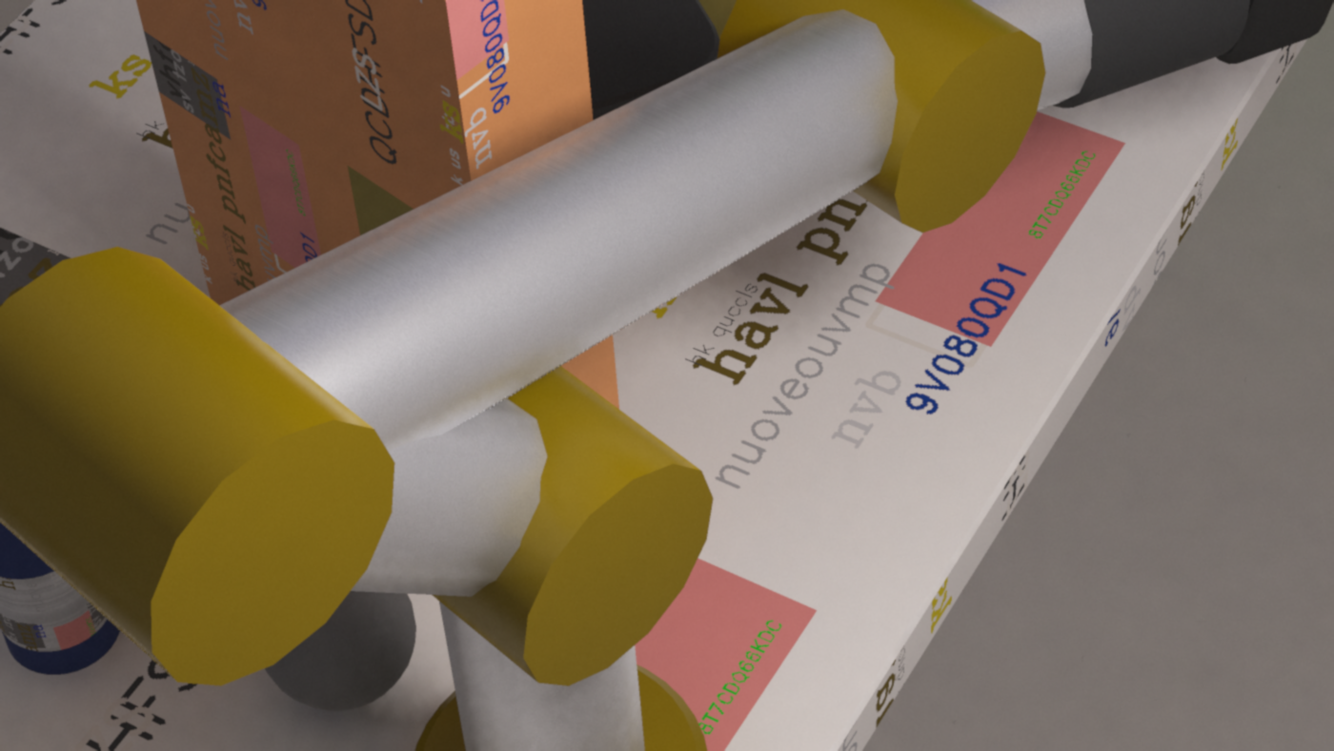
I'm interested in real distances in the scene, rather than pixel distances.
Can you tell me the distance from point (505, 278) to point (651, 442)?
7.8 centimetres

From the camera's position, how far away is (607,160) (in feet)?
2.781

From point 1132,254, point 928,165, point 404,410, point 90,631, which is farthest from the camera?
point 1132,254

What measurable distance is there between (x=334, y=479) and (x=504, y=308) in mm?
100

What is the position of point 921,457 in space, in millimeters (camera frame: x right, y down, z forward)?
(97, 31, 1101)

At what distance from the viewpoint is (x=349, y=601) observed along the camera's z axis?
3.287 feet

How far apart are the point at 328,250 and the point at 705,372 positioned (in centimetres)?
17.0

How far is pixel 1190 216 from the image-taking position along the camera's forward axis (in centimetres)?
120.4

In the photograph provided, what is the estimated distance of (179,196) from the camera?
1209mm

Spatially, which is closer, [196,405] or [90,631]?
[196,405]

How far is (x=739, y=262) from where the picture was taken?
1171 millimetres

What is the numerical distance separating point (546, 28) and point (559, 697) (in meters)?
0.213

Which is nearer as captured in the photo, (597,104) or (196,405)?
(196,405)

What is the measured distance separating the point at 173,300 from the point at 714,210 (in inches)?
8.10

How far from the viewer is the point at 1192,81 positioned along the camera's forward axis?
122.6 centimetres

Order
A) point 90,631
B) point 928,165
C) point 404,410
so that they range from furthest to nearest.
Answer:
1. point 90,631
2. point 928,165
3. point 404,410

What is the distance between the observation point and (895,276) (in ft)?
3.811

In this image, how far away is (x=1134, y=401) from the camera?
210.6cm

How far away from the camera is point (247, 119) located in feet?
3.359

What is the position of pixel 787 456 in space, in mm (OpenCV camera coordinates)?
(46, 31, 1104)

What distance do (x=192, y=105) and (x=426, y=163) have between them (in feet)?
0.461

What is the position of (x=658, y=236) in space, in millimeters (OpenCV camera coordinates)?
(-2, -41, 847)

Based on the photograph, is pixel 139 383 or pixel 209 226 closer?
pixel 139 383
